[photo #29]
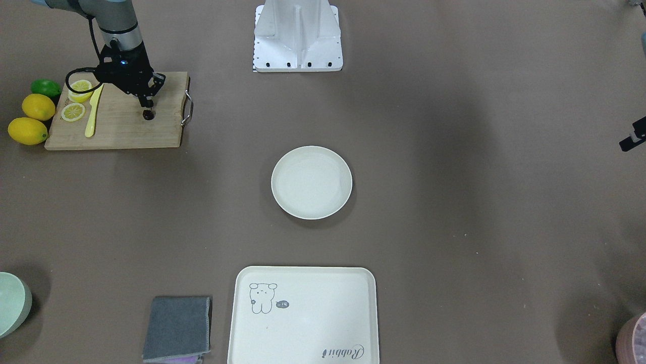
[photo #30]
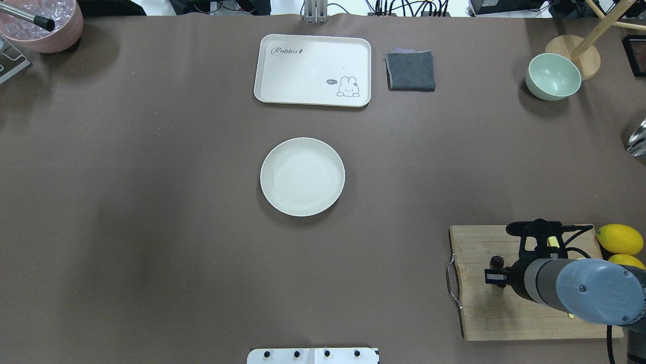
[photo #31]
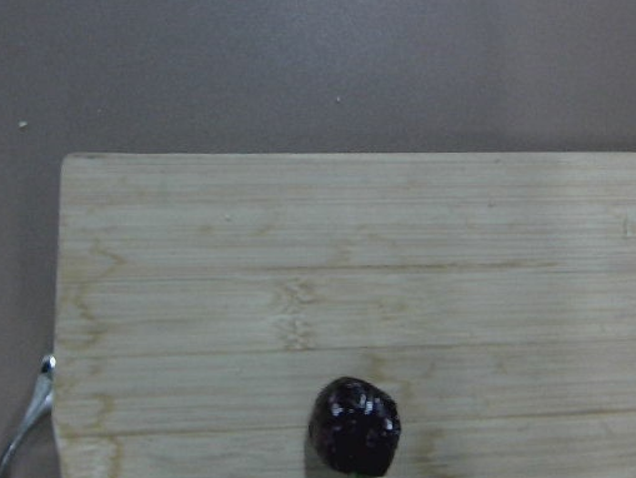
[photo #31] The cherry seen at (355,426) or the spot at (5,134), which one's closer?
the cherry seen at (355,426)
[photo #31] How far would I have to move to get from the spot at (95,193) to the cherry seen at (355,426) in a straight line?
4.2 inches
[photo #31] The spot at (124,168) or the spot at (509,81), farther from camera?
the spot at (509,81)
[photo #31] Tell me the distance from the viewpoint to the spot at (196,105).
8.1 inches
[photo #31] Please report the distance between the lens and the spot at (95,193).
7.1 inches
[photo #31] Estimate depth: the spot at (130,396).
6.9 inches
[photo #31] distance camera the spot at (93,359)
6.9 inches
